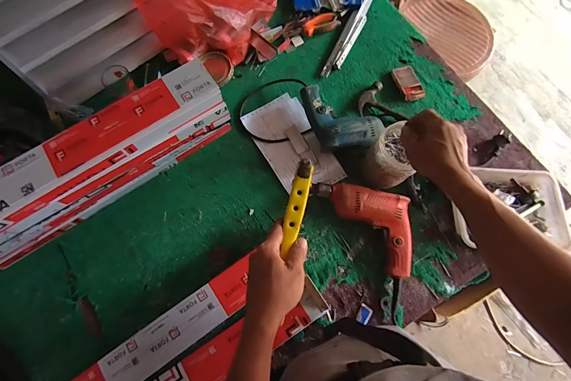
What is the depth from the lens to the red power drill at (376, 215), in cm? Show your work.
Opposite edges: (312, 185), (396, 319)
True size parallel to the image plane ≈ 33.1 cm
Size in the image = √((396 - 312)² + (319 - 185)²) = 158 px
Focal length ≈ 310 px
Distance from the camera = focal length × true size / size in the image = 310 × 33.1 / 158 = 64.9 cm
